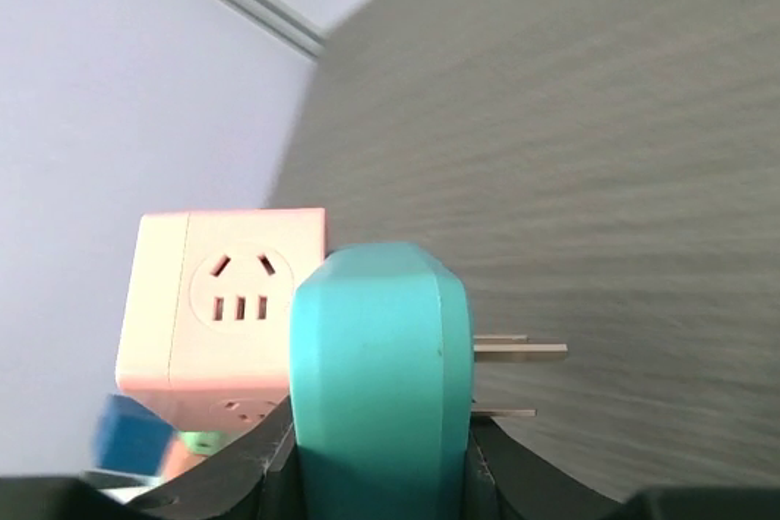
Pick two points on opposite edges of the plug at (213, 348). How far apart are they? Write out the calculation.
True span ≈ 7.2 cm
Endpoints: (200, 431), (236, 212)
Span in pixels = sqrt((236 - 200)^2 + (431 - 212)^2) = 222 px
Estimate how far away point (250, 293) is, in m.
0.169
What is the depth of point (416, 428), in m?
0.098
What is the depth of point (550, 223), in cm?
28.8
